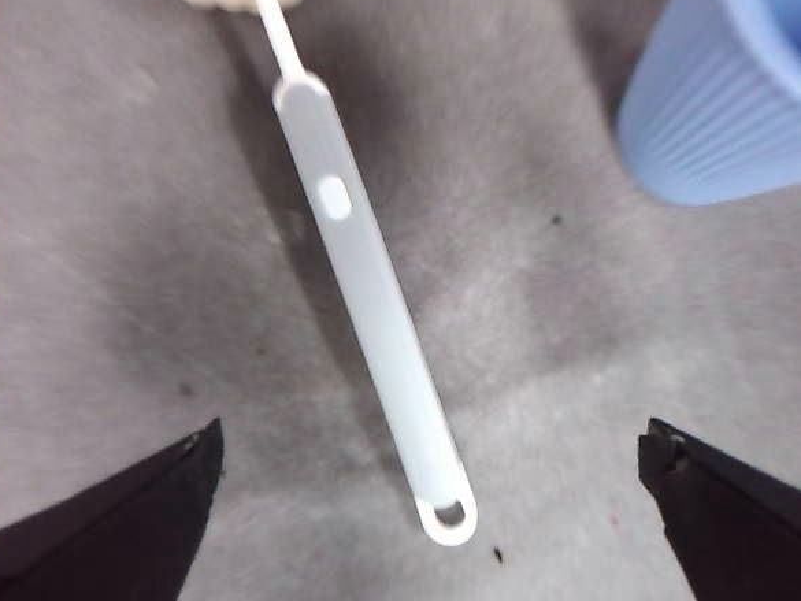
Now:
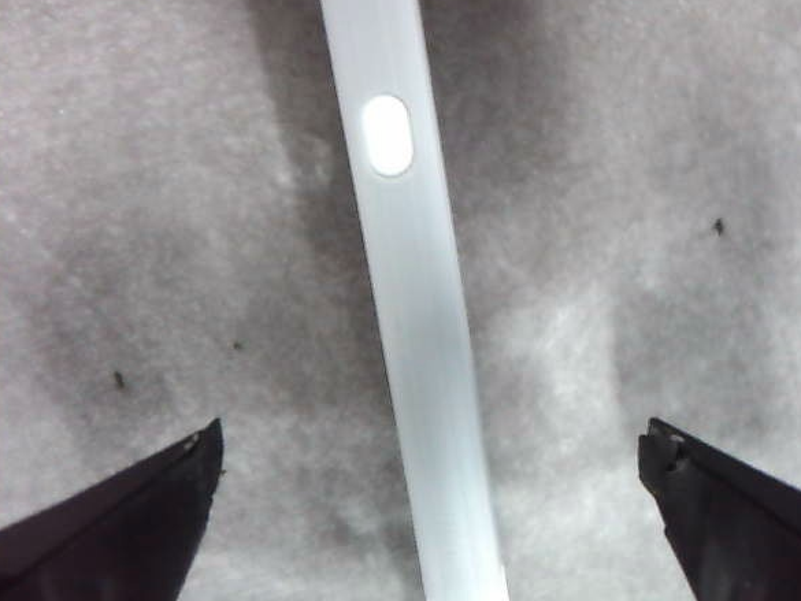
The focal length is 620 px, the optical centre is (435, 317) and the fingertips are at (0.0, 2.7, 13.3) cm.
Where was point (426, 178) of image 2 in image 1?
[363, 220]
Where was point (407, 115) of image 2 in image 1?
[344, 185]
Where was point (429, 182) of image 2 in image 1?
[365, 222]
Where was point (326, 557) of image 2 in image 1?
[342, 485]
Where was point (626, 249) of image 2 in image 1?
[501, 244]
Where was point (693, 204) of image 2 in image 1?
[536, 209]
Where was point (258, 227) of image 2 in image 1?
[262, 272]
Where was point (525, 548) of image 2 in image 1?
[477, 454]
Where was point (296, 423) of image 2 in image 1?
[307, 396]
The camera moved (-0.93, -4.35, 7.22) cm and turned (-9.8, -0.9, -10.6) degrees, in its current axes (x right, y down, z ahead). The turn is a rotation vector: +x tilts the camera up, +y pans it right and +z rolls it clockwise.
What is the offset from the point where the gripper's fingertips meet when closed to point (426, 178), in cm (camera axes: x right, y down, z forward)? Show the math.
In image 1: (363, 220)
Lens distortion: small
Without the rotation = (363, 220) rotated by (9.8, 0.9, 10.6) degrees = (400, 97)
Parallax in y = 97 − 178 = -81 px
Pixels from centre = 97 − 317 = -220 px
Depth = (focal length × move down − pixels from centre × move ahead) / parallax = (620 × (-4.35) − (-220) × 7.22) / (-81) = (-2697 − (-1588.4)) / (-81) = -1108.6 / (-81) = 13.7 cm
Right of the camera = (x − centre x) × depth / focal length = (426 − 435) × 13.7 / 620 = -0.2 cm
Down from the camera = (y − centre y) × depth / focal length = (178 − 317) × 13.7 / 620 = -3.1 cm
From the fingertips = (right, down, depth) − fingertips = (-0.2, -3.1, 13.7) − (0.0, 2.7, 13.3) = (-0.2, -5.8, 0.4) cm
Between the fingers? no
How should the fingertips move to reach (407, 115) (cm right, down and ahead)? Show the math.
In image 1: (344, 185)
Lens distortion: small
Without the rotation = (344, 185) rotated by (9.8, 0.9, 10.6) degrees = (386, 55)
Parallax in y = 55 − 115 = -60 px
Pixels from centre = 55 − 317 = -262 px
Depth = (focal length × move down − pixels from centre × move ahead) / parallax = (620 × (-4.35) − (-262) × 7.22) / (-60) = (-2697 − (-1891.64)) / (-60) = -805.36 / (-60) = 13.4 cm
Right of the camera = (x − centre x) × depth / focal length = (407 − 435) × 13.4 / 620 = -0.6 cm
Down from the camera = (y − centre y) × depth / focal length = (115 − 317) × 13.4 / 620 = -4.4 cm
From the fingertips = (right, down, depth) − fingertips = (-0.6, -4.4, 13.4) − (0.0, 2.7, 13.3) = (-0.6, -7.1, 0.1) cm
Between the fingers? no
